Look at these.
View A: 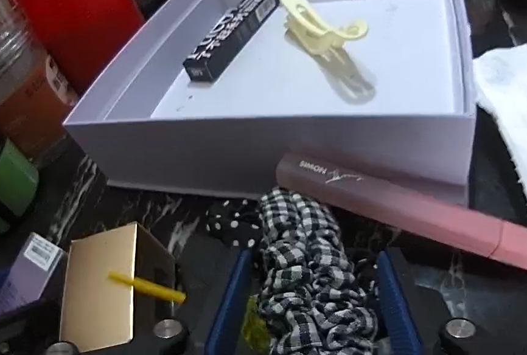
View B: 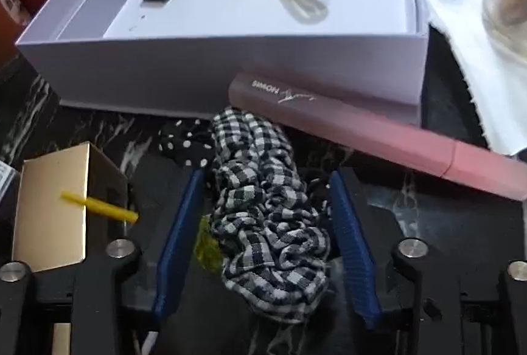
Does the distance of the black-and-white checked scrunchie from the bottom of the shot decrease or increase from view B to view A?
decrease
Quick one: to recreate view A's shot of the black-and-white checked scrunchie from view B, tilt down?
no
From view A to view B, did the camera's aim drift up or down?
down
